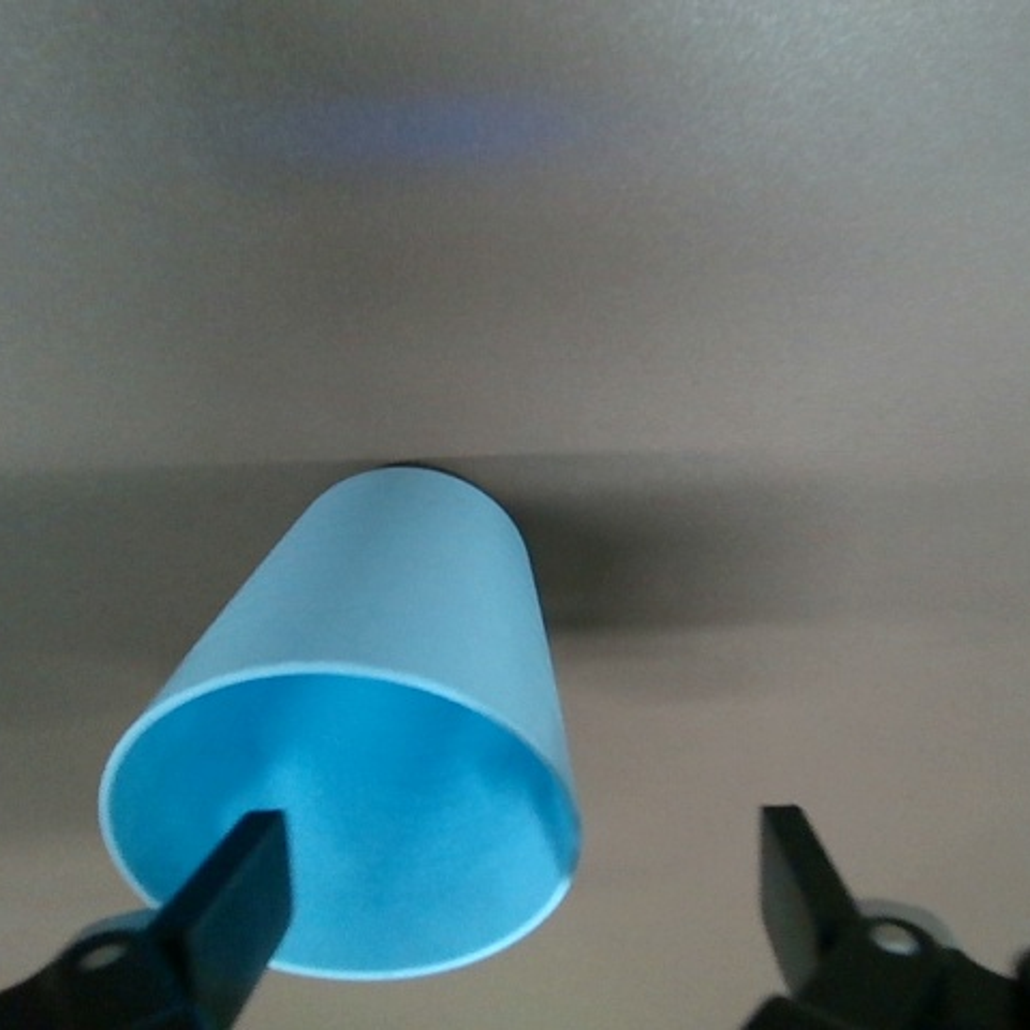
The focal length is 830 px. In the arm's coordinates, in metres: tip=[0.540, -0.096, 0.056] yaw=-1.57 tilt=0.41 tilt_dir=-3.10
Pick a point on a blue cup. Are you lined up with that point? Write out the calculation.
Blue cup: at (408, 803)
Spot straight below the gripper: (528, 820)
Gap right in the picture ≈ -0.026 m
Gap up in the picture ≈ -0.010 m, ignoring height (the point only appears above the landing spot because of the viewpoint)
Picture right, in the arm's axes = (cos(yaw), sin(yaw)) = (cos(-1.57), sin(-1.57)) = (0.001, -1.000)
Picture up, in the arm's axes = (-sin(yaw), cos(yaw)) = (1.000, 0.001)
Move = gap right × picture right + gap up × picture up = -0.026 × (0.001, -1.000) + (-0.010) × (1.000, 0.001) = (-0.010, 0.026) m
Target = tip + move = (0.540, -0.096) + (-0.010, 0.026) = (0.530, -0.070) m
Distance to move = √((-0.010)² + 0.026²) = 0.028 m
Lined up (within 0.02 m)? 0.028 ≥ 0.02, so no
